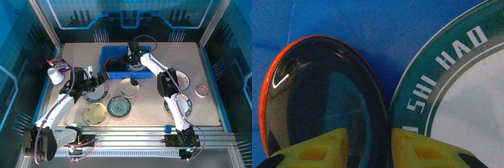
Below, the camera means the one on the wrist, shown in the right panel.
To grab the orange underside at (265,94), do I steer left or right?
left
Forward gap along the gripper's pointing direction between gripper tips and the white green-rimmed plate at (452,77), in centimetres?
2.6
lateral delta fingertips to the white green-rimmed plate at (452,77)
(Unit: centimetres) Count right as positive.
5.2
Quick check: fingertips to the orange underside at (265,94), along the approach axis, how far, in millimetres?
67
